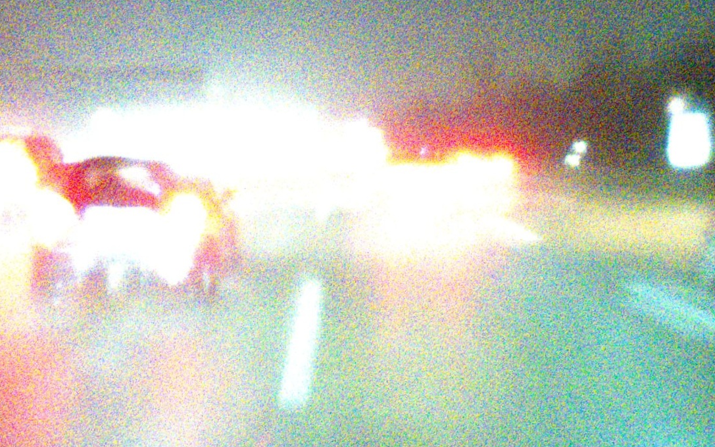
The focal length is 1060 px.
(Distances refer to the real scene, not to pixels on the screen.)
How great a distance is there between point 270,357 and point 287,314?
2.07 meters

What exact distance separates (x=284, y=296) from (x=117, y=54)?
39.0m

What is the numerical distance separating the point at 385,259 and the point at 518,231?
6194 mm

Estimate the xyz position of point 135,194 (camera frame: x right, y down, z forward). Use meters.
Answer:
(-1.82, -0.23, 8.79)

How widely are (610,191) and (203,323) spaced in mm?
41396

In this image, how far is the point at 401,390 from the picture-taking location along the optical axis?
272 inches

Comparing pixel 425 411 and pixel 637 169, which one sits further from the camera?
pixel 637 169

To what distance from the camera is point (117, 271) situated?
863cm

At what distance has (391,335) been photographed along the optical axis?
8918 millimetres

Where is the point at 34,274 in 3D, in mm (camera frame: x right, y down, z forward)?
(-2574, 381, 8599)

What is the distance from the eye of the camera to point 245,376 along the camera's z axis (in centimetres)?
734

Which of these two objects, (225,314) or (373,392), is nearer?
(373,392)

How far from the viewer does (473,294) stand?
1143cm

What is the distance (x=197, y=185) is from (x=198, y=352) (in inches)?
54.8

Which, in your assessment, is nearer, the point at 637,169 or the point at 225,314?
the point at 225,314

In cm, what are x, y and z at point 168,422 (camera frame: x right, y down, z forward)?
(-107, 107, 611)

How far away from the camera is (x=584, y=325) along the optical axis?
945 centimetres

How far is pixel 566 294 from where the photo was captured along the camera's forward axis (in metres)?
11.6

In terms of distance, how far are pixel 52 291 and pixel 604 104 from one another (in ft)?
138

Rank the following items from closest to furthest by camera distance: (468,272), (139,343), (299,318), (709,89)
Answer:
(139,343)
(299,318)
(468,272)
(709,89)

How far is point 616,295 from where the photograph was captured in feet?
36.9

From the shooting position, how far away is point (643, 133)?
1887 inches

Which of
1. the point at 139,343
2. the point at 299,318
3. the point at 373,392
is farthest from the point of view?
the point at 299,318
